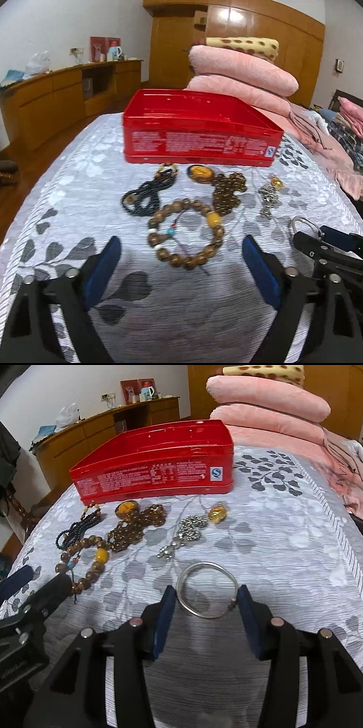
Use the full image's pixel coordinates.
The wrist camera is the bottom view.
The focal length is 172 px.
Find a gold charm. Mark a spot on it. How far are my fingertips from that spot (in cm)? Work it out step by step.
Where the fingertips would meet: pixel (208, 595), depth ~ 12.9 cm
Gold charm: pixel (219, 512), depth ~ 18.8 cm
Ahead = object depth - fingertip depth = 18.8 - 12.9 = 5.9 cm
Right of the fingertips ~ 1.2 cm
Down from the fingertips ~ -7.6 cm
Distance = sqrt(ahead**2 + right**2 + down**2) = sqrt(5.9**2 + 1.2**2 + (-7.6)**2) = 9.7 cm
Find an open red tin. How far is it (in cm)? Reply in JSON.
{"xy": [156, 462], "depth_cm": 18.3}
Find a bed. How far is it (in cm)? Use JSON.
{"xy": [290, 547], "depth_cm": 16.1}
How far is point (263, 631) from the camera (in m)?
0.07
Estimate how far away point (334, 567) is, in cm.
14.1
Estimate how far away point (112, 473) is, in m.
0.19
